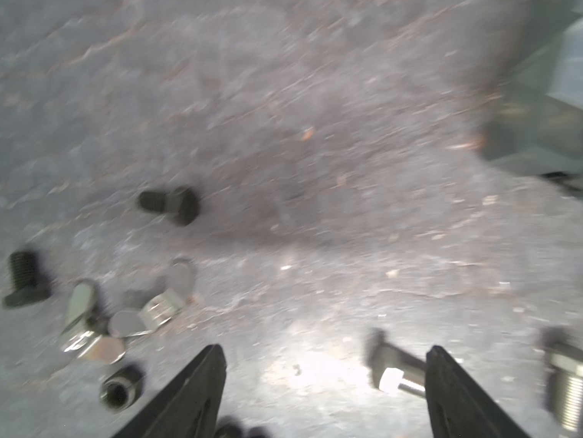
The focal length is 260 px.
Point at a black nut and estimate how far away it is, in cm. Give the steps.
Location: (120, 392)
Edge pixels: (110, 376), (135, 401)
Size in pixels = √((135 − 110)² + (401 − 376)²) = 35 px
True size ≈ 2.1 cm
Distance from the camera = focal length × true size ÷ size in pixels = 260 × 2.1 ÷ 35 = 15.6 cm
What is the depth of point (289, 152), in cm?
18.5
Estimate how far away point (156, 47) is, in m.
0.182
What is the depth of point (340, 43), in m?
0.188
